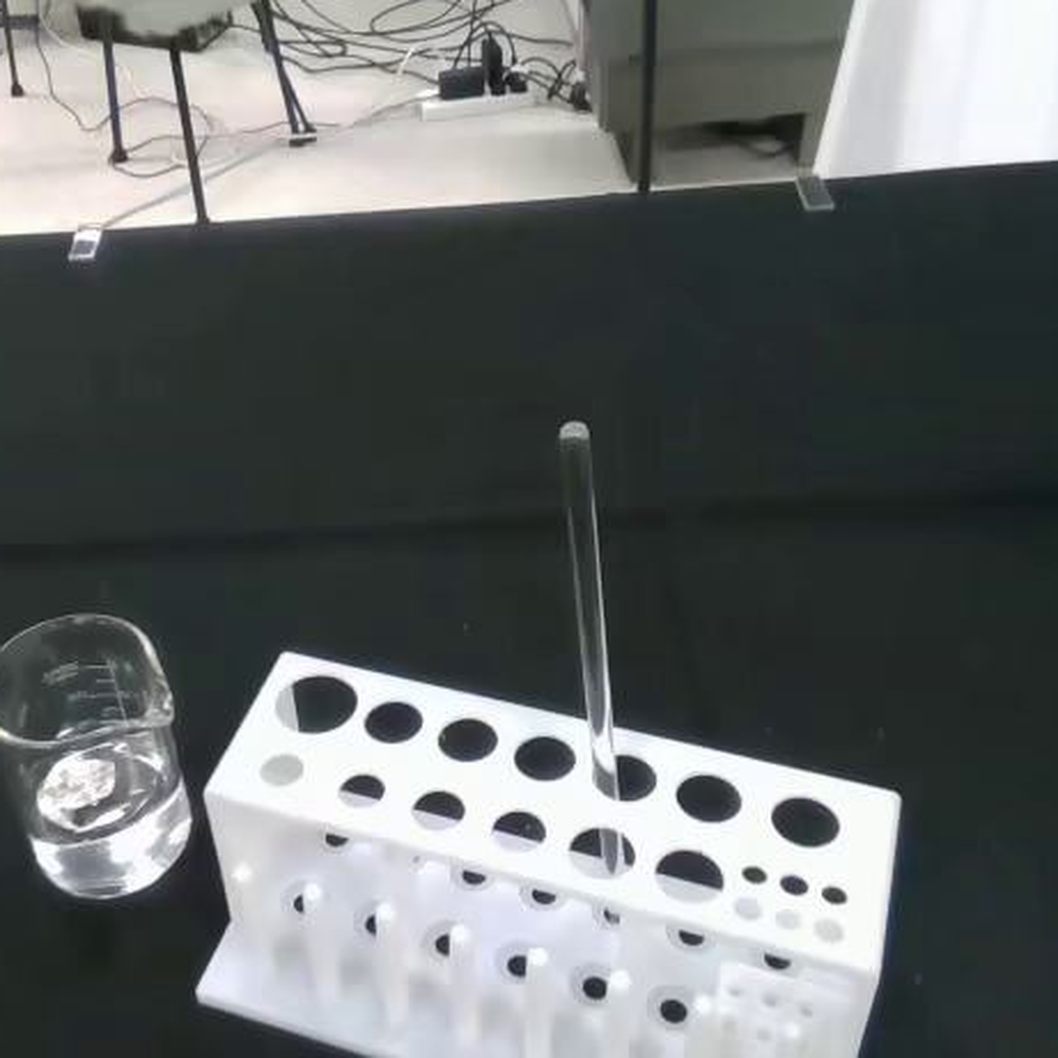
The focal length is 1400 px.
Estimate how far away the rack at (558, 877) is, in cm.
46.3
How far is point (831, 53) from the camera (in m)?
2.365
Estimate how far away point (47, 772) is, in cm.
51.7
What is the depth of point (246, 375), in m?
0.839
